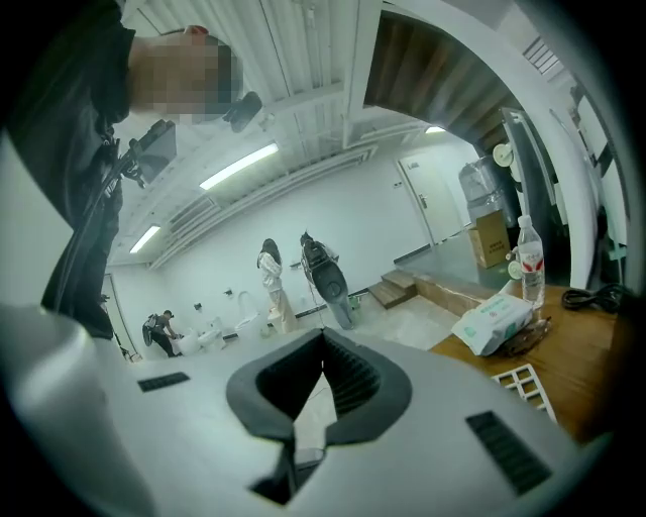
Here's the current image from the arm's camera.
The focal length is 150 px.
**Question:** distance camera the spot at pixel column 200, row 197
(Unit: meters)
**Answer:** Looks like 2.177 meters.

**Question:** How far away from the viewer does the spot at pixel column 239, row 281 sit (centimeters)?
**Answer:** The depth is 316.4 centimeters.

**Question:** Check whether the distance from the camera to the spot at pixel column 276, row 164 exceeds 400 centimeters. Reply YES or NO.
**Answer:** NO

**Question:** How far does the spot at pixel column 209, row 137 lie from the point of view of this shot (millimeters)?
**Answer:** 1356 millimeters.

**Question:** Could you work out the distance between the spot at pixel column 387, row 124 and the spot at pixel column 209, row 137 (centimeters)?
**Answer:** The distance is about 276.5 centimeters.

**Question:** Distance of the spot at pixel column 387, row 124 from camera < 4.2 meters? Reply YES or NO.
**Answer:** YES

